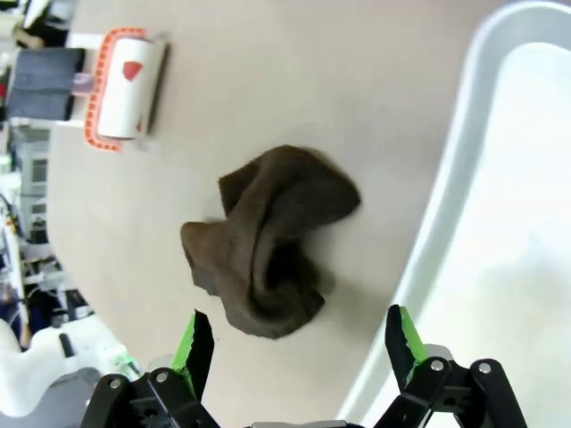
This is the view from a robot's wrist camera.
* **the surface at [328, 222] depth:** 20.7cm
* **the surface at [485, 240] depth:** 15.9cm
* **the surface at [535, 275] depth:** 14.3cm
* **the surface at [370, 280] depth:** 20.4cm
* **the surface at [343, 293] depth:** 21.7cm
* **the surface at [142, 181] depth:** 35.1cm
